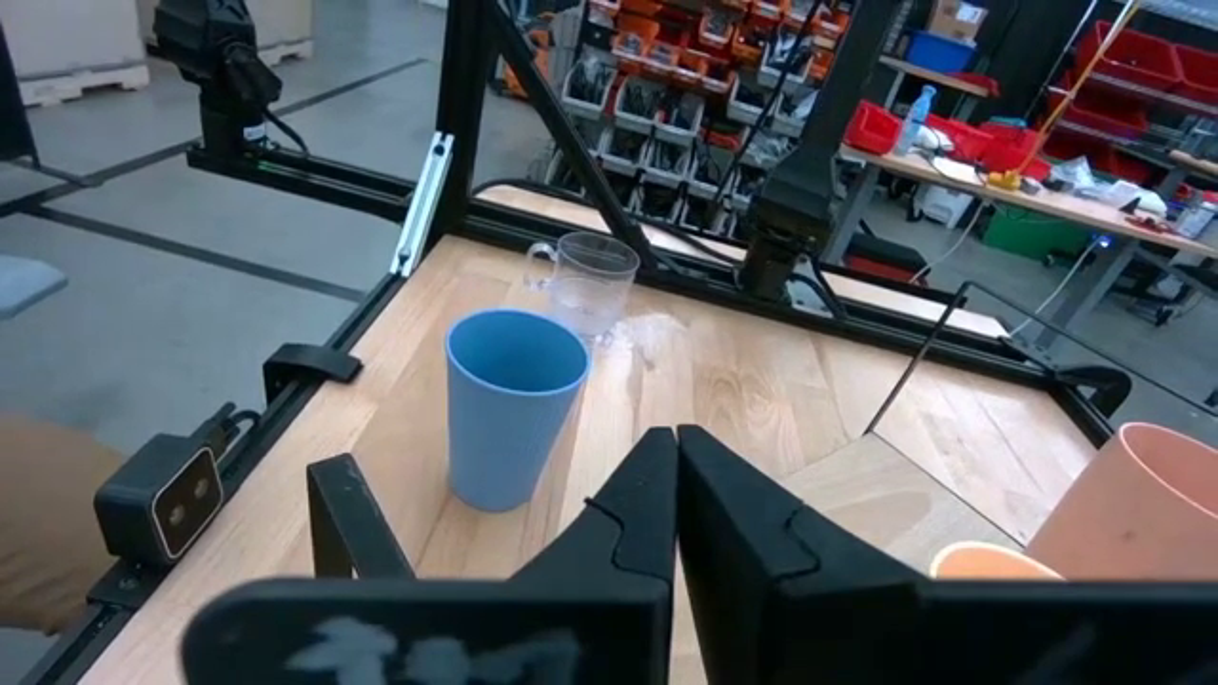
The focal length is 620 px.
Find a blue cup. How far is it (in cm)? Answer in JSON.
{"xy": [518, 358], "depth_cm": 38.7}
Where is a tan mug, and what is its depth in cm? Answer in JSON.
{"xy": [1131, 526], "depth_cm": 27.6}
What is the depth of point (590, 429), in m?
0.467
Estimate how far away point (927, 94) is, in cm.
206.2
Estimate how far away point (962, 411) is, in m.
0.628
